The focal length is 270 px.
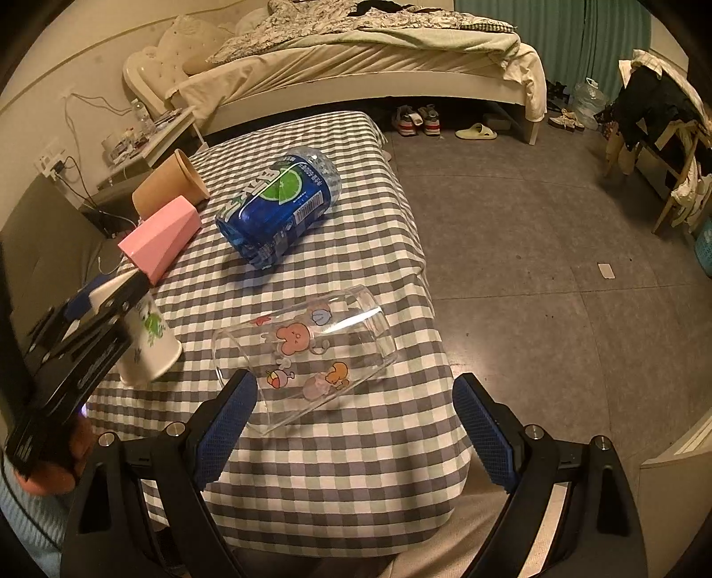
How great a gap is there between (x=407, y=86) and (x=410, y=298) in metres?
1.266

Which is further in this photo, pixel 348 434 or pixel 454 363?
pixel 454 363

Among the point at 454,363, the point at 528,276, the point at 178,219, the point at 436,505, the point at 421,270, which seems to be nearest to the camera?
the point at 436,505

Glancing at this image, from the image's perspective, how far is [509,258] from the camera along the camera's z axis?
2.671ft

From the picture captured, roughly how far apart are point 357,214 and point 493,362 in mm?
608

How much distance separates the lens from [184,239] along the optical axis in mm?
269

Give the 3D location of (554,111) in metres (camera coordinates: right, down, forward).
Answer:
(1.607, -1.513, 1.378)

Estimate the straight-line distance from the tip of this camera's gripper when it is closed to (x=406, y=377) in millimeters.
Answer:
64

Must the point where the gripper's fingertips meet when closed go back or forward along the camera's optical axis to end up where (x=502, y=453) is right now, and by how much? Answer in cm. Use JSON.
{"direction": "back", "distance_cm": 6.5}

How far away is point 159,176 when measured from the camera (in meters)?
0.255

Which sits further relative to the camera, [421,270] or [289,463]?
[421,270]

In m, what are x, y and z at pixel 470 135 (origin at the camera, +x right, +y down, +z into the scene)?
(0.609, -0.867, 1.182)

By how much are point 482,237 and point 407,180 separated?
15.95 inches

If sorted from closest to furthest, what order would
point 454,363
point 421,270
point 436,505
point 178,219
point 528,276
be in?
1. point 436,505
2. point 421,270
3. point 178,219
4. point 454,363
5. point 528,276

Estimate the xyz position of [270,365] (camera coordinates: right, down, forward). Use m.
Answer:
(-0.043, 0.034, 0.132)

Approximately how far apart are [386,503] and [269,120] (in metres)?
1.642

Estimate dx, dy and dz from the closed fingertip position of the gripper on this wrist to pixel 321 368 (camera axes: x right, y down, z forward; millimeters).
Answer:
(-19, 0, 9)

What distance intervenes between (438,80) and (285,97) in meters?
0.732

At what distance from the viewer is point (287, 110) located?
1093mm

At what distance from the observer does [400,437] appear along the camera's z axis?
16.1cm

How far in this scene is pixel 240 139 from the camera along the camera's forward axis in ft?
1.340

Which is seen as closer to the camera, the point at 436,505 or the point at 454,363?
the point at 436,505

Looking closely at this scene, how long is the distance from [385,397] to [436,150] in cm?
131.3

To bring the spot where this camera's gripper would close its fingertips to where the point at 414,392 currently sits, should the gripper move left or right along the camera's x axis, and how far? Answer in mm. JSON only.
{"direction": "right", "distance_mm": 38}

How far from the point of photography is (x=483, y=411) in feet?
0.264

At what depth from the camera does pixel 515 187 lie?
3.224 feet

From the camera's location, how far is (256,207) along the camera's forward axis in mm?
199
